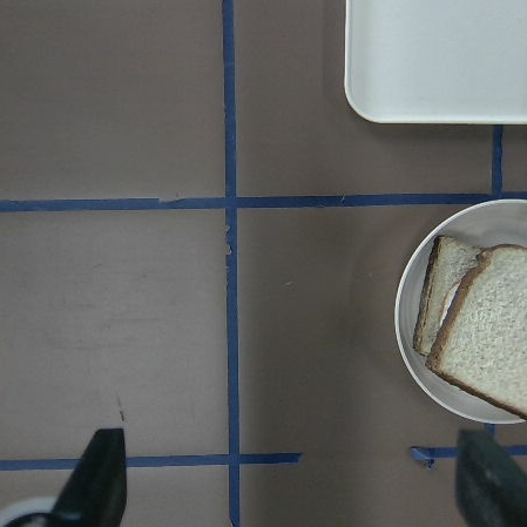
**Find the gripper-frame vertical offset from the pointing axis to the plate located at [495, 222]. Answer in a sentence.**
The up/down offset of the plate located at [495, 222] from the tool axis, in the tool frame, is 4.3 cm up.

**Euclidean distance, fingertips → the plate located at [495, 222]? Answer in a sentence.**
Distance from the claw tips to the plate located at [495, 222] is estimated at 39.3 cm.

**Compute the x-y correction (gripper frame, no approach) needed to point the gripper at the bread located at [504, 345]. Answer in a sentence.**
Aligning the claw with the bread located at [504, 345] in the tool frame takes 20.5 cm right and 6.0 cm down.

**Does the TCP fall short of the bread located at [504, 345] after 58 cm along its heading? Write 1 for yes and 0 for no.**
0

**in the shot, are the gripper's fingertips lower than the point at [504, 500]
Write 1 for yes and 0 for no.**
0.

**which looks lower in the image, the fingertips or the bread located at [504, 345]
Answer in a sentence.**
The fingertips are lower in the image.

